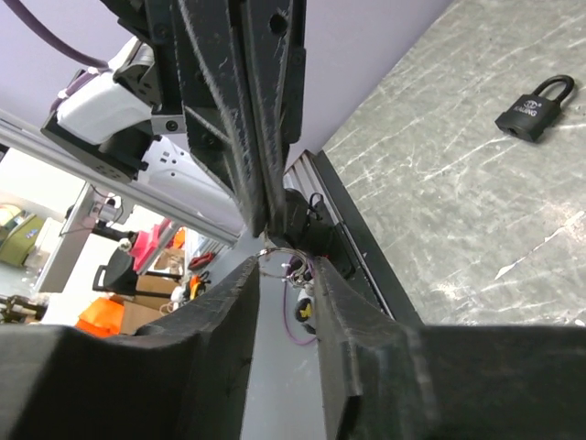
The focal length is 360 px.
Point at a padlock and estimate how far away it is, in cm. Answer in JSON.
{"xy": [534, 112], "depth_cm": 43.6}
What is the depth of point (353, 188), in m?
0.682
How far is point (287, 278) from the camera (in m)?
0.674
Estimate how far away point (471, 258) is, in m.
0.443
